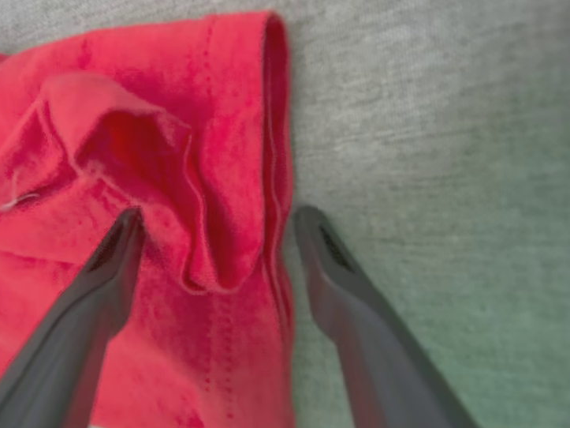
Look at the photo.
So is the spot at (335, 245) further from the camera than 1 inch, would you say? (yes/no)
Yes.

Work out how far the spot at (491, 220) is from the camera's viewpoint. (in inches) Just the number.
3.3

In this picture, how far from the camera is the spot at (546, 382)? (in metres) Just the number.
0.086

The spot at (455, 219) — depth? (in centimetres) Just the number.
8.4

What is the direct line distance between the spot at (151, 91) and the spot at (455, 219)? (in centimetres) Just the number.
7.4

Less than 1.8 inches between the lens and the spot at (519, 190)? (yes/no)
No.

